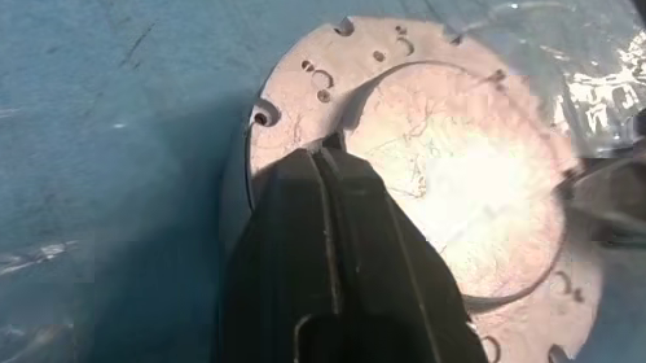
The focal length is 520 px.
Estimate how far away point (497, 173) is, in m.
0.122
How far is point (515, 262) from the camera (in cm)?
11.4
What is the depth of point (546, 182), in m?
0.126
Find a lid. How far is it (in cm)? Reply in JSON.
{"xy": [429, 191], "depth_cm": 11.3}
